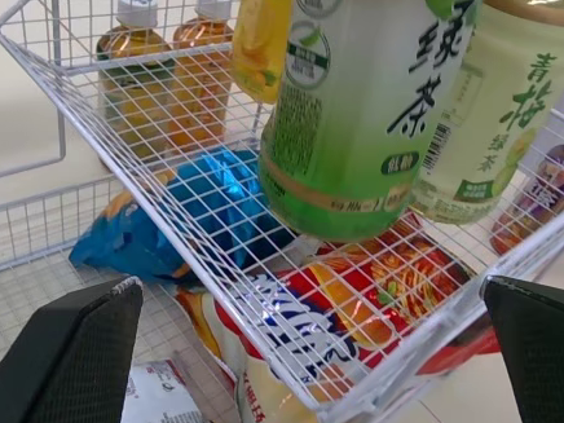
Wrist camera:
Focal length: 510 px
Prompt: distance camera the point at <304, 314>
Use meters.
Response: 0.269 meters

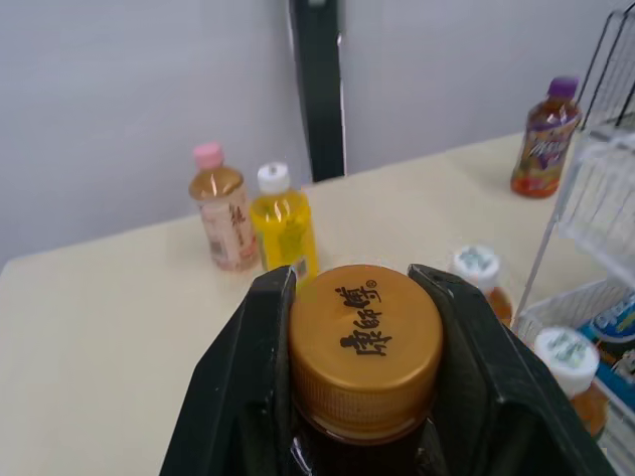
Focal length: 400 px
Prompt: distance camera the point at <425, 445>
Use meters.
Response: 0.072 meters

